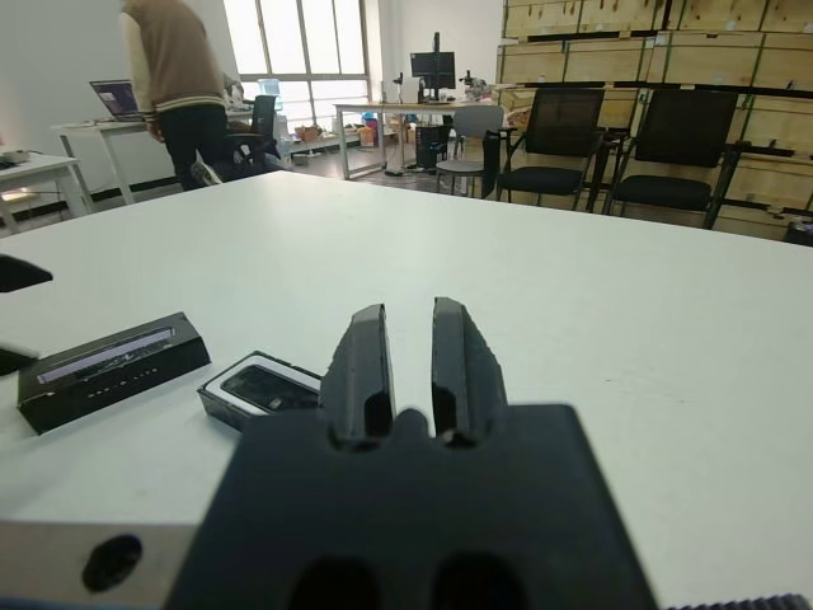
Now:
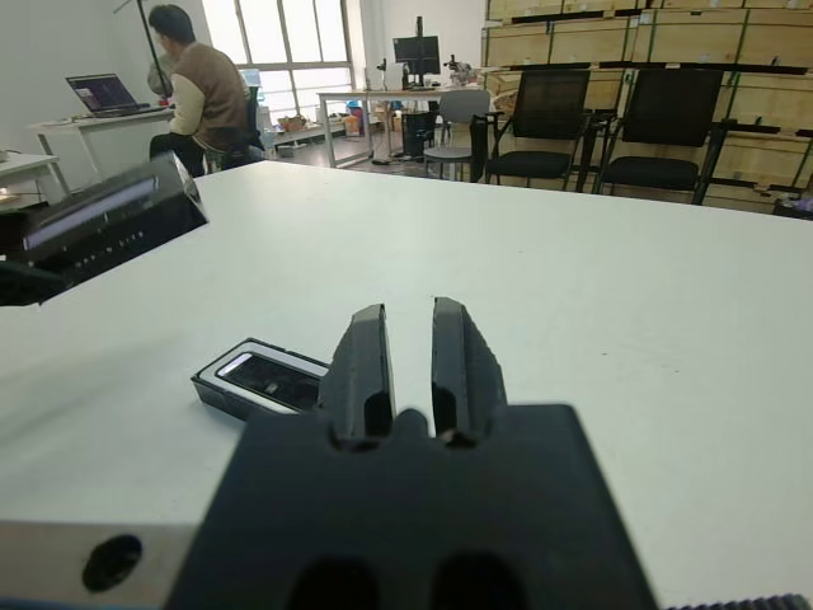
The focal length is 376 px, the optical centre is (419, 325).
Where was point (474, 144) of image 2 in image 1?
[486, 158]
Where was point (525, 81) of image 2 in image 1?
[539, 99]
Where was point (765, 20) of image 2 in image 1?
[781, 45]
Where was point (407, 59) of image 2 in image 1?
[423, 73]
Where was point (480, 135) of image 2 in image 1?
[493, 150]
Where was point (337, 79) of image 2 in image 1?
[354, 91]
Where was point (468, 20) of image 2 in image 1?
[484, 38]
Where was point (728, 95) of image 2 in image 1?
[742, 118]
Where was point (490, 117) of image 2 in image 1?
[503, 133]
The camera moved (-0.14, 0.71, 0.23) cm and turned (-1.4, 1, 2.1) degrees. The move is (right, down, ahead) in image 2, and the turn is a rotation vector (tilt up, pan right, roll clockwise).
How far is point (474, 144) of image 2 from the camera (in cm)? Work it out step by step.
Match in image 1: (486, 158)
Lens distortion: small
With the camera's turn undone = (486, 158) rotated by (1.4, -1, -2.1) degrees = (474, 145)
Parallax in y = 145 - 144 = 1 px, too small to triangulate
Estimated depth ≈ 220.9 cm
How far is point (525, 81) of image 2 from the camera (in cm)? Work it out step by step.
Match in image 1: (539, 99)
Lens distortion: small
With the camera's turn undone = (539, 99) rotated by (1.4, -1, -2.1) degrees = (525, 83)
Parallax in y = 83 - 81 = 2 px, too small to triangulate
Estimated depth ≈ 223.8 cm
